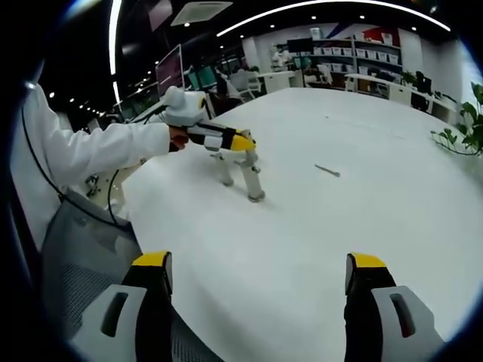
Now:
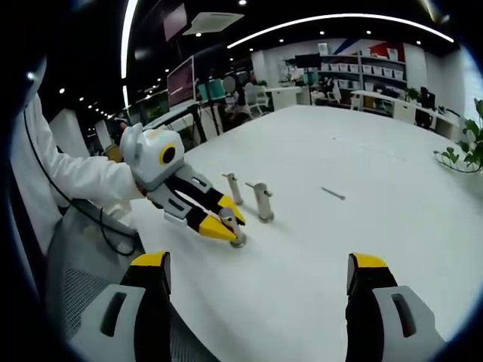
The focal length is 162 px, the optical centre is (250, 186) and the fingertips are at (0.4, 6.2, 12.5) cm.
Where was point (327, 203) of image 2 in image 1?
[321, 180]
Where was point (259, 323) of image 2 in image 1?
[253, 308]
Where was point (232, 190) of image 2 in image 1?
[221, 170]
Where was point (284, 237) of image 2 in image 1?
[275, 216]
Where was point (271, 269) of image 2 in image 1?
[263, 250]
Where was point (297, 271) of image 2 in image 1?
[290, 252]
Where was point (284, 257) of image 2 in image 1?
[276, 237]
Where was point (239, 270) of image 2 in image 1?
[231, 250]
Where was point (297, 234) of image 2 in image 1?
[289, 212]
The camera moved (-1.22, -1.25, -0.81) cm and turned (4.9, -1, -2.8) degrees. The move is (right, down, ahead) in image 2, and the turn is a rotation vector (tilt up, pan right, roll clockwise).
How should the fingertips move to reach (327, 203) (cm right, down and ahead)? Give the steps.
Same point in image 1: (321, 180)
Lens distortion: small
Without the rotation = (321, 180) rotated by (-4.9, 1, 2.8) degrees = (324, 197)
Disparity in y = 197 - 203 = -6 px, too small to triangulate
Estimated depth ≈ 25.9 cm
Right of the camera ≈ 13.4 cm
Down from the camera ≈ 3.0 cm
From the fingertips = (right, down, depth) - fingertips = (13.4, 3.0, 25.9) - (0.4, 6.2, 12.5) = (13.0, -3.2, 13.4) cm
If I closed now, would that point be between the fingertips? no
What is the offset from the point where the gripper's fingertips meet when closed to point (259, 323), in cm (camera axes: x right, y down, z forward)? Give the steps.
Same point in image 1: (253, 308)
Lens distortion: too large to triangulate
Estimated depth ≈ 13.1 cm
Right of the camera ≈ 1.0 cm
Down from the camera ≈ 15.2 cm
From the fingertips = (right, down, depth) - fingertips = (1.0, 15.2, 13.1) - (0.4, 6.2, 12.5) = (0.6, 9.0, 0.6) cm
If I closed now, would that point be between the fingertips? no
